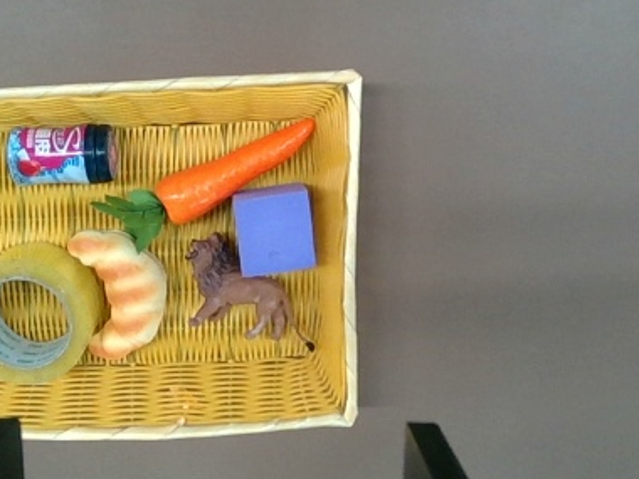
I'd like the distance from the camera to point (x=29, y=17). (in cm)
Depth: 50.6 centimeters.
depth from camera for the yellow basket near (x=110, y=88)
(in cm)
Approximately 46.7 centimeters.
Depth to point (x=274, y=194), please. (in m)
Estimated at 0.508 meters.
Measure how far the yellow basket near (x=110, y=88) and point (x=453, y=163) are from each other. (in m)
0.294 meters
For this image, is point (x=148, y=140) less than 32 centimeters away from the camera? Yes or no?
No
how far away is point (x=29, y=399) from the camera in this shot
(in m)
Approximately 0.561 meters.
